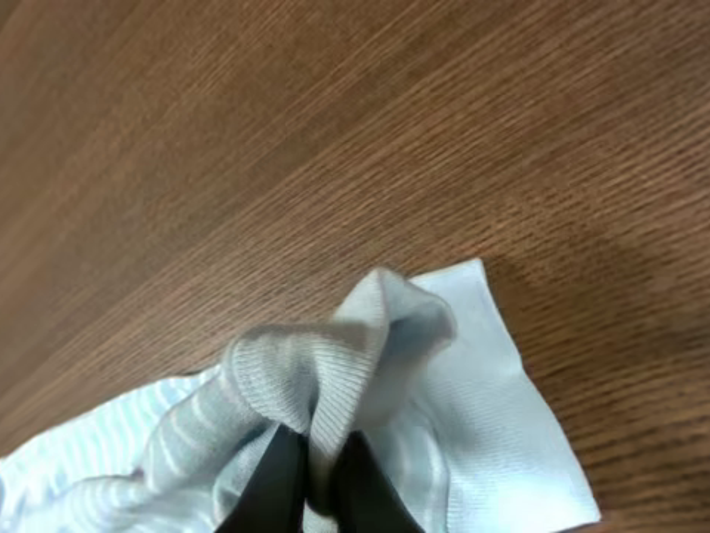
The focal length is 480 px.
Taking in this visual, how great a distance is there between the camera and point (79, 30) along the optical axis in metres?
0.25

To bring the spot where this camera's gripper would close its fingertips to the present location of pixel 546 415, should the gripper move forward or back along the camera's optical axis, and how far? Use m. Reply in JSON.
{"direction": "forward", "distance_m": 0.030}

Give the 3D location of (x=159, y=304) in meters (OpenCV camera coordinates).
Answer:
(-0.085, 0.016, 0.203)

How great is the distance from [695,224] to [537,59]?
0.06m

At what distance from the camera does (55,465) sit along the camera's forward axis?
8.86 inches

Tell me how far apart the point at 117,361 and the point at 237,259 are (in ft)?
0.28

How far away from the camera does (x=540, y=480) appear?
12.1cm

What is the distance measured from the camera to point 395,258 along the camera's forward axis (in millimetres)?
151

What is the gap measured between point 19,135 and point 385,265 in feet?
0.85

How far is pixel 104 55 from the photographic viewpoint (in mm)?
240

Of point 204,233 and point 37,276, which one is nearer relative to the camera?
point 204,233

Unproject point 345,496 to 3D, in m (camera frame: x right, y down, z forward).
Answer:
(-0.001, 0.030, 0.063)

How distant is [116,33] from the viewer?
0.24m

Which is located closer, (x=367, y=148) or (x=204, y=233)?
(x=367, y=148)

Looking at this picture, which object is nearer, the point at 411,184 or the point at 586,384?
the point at 586,384

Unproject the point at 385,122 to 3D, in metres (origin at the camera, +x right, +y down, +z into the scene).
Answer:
(0.010, -0.047, 0.157)

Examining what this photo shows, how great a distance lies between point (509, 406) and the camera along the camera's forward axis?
0.13 m

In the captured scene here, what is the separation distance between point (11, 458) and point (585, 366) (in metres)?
0.28

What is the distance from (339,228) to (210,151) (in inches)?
2.86

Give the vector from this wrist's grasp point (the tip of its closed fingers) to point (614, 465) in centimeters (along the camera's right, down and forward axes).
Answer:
(6.8, 1.3, 2.4)

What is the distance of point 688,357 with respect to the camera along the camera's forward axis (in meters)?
0.11

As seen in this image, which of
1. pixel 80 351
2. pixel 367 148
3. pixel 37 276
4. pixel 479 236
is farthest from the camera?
pixel 37 276

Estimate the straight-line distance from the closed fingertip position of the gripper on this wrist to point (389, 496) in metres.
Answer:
0.03

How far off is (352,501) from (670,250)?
99 millimetres

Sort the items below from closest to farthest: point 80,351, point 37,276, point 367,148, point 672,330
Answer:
point 672,330, point 367,148, point 80,351, point 37,276

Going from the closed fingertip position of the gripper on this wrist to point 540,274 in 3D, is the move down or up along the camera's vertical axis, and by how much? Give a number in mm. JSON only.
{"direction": "up", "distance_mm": 32}

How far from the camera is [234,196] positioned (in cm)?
18.7
